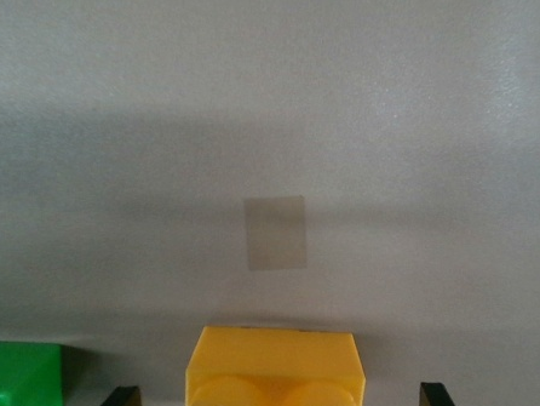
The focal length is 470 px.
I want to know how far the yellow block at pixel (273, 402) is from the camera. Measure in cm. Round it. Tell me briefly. 16cm, roughly.
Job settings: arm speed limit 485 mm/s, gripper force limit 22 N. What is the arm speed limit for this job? The arm speed limit is 485 mm/s.
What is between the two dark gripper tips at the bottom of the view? The yellow block is between them.
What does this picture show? A wrist camera looks down at a plain grey surface with toy blocks along the bottom edge and a faint square patch near the middle.
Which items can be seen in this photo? Yellow block, green block, tan square patch, dark gripper tips
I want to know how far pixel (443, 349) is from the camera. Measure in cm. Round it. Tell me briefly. 19cm from the camera.
